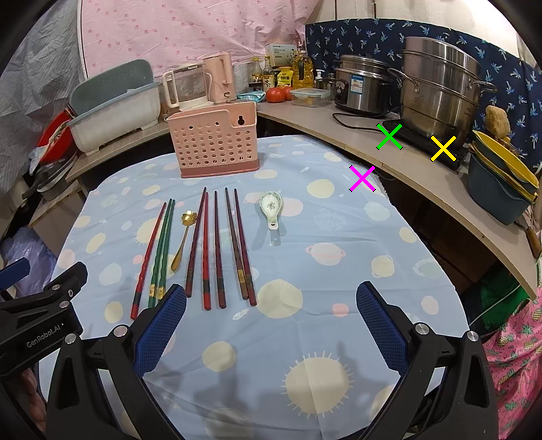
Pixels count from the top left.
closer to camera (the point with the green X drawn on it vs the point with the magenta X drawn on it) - The point with the magenta X drawn on it
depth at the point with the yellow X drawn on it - 41.8 cm
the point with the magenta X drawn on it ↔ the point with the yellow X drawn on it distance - 31.1 cm
